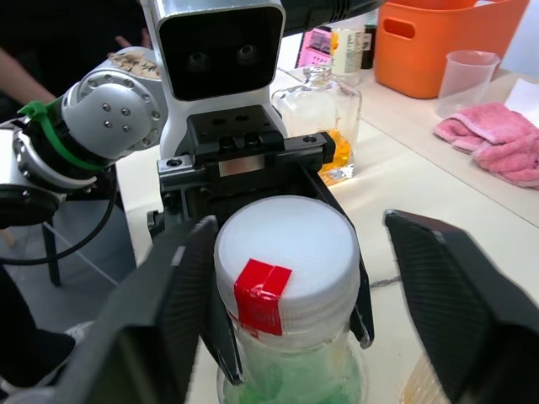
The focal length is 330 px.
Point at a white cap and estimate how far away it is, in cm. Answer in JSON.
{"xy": [298, 235], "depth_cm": 8.9}
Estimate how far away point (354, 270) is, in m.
0.083
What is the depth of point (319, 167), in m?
0.153
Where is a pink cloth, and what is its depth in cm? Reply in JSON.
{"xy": [500, 139], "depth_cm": 43.2}
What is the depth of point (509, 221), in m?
0.359
